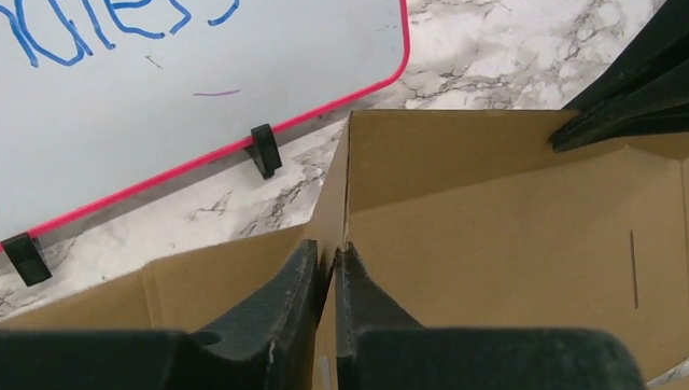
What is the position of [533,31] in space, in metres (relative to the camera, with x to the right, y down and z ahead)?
(0.193, -0.167, 0.471)

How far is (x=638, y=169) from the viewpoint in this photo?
0.961 ft

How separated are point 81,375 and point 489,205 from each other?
0.751 feet

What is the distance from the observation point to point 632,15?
0.527 metres

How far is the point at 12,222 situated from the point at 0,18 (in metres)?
0.105

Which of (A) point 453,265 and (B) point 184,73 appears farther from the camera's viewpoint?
(B) point 184,73

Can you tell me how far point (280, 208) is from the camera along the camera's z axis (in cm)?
33.0

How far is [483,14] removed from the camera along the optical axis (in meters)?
0.461

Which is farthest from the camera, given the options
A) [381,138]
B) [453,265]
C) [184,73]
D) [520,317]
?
[184,73]

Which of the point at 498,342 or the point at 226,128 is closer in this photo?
the point at 498,342

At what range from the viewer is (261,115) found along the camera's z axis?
310 millimetres

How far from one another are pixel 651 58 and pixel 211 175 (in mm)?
261

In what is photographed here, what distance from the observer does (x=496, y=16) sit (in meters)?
0.465

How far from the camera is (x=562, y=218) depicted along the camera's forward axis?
0.870 ft

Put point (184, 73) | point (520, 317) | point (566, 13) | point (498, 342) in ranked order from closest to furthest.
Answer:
point (498, 342) < point (520, 317) < point (184, 73) < point (566, 13)

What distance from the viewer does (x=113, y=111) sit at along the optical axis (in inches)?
10.18

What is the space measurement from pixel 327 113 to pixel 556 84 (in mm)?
239

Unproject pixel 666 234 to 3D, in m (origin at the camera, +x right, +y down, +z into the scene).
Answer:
(0.215, 0.026, 0.306)

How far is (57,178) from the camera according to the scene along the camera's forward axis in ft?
0.840

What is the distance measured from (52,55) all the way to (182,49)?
6.5 centimetres

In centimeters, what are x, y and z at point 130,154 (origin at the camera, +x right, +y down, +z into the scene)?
(-12.5, -2.4, 27.3)

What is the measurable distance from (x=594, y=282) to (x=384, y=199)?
15.9cm
